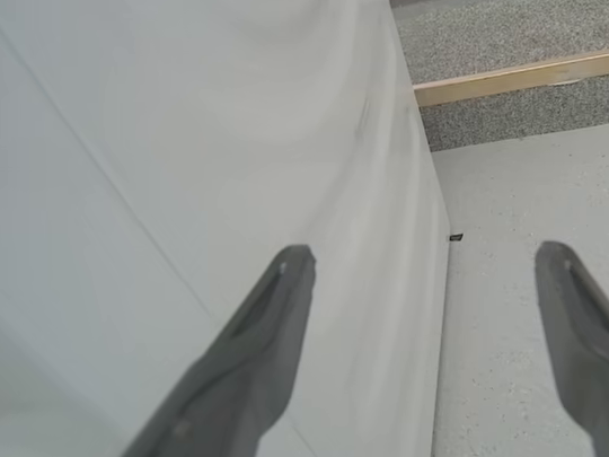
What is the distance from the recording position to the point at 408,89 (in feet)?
1.81

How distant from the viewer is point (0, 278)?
0.504 ft

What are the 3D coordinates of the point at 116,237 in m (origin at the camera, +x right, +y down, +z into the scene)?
(-0.056, 0.002, 0.187)

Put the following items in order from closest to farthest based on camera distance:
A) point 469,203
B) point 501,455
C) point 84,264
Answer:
point 84,264
point 501,455
point 469,203

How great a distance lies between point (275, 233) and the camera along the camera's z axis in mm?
277

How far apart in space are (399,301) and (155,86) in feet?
0.98

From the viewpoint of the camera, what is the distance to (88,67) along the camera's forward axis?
18.1cm

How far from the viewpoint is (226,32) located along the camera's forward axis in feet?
0.82

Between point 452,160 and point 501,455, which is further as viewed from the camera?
point 452,160

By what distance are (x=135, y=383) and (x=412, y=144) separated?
0.42 metres

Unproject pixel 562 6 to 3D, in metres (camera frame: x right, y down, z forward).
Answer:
(0.407, -0.357, 0.809)

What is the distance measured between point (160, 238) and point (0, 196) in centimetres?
5.8

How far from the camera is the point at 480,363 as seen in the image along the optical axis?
1.821ft

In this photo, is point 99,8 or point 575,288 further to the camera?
point 99,8

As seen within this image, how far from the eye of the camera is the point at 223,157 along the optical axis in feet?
0.79

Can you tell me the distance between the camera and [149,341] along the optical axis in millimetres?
197

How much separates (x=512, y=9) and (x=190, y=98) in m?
0.80

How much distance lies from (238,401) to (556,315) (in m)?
0.05

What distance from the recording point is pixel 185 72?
22.3 centimetres

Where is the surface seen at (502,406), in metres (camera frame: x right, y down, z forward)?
(0.185, 0.170, 0.515)

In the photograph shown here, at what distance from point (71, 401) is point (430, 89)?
0.69 meters

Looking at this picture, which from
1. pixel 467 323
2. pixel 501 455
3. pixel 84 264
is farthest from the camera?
pixel 467 323
